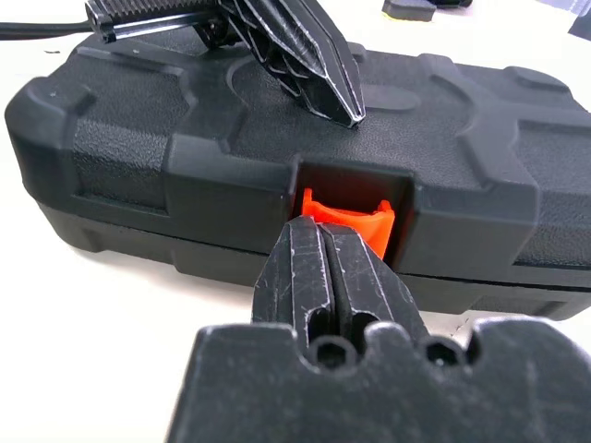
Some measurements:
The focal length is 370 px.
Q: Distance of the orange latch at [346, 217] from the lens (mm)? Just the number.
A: 104
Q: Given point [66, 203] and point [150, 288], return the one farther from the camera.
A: point [150, 288]
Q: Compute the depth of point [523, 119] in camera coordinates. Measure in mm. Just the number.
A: 147
